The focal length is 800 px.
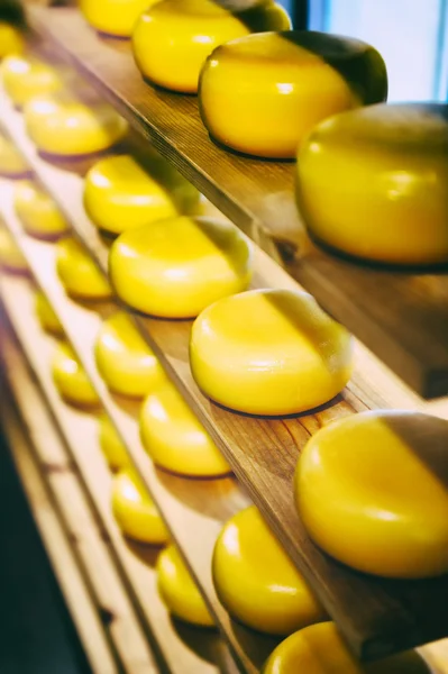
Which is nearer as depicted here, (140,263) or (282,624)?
(282,624)

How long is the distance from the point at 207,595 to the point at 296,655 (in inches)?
9.0

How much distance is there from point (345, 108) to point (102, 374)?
876 mm

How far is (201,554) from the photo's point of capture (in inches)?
46.7

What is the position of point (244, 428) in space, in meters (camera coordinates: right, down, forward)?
(0.02, 0.11, 0.98)

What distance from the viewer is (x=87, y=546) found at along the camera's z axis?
84.5 inches

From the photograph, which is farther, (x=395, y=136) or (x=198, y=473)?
(x=198, y=473)

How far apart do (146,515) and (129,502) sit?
0.05 meters

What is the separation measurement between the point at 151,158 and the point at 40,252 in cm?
71

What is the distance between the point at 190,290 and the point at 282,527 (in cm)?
49

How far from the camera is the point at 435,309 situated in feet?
1.93

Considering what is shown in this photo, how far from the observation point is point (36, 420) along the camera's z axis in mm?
2645

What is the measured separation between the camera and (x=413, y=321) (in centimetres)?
57

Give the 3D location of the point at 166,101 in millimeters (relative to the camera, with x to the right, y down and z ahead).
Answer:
(-80, -328, 1110)

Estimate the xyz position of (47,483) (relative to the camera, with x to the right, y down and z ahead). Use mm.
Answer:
(-539, 448, 2432)

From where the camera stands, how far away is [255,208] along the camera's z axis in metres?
0.78

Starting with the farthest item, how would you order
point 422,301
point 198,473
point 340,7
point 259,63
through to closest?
point 340,7
point 198,473
point 259,63
point 422,301

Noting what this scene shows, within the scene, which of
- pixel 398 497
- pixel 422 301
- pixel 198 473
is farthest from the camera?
pixel 198 473

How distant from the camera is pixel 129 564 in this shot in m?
1.69

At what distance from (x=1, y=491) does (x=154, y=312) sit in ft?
5.58

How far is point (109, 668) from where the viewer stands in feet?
6.16

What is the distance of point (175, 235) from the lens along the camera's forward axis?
1.31 metres

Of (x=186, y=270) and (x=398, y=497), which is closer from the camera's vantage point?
(x=398, y=497)
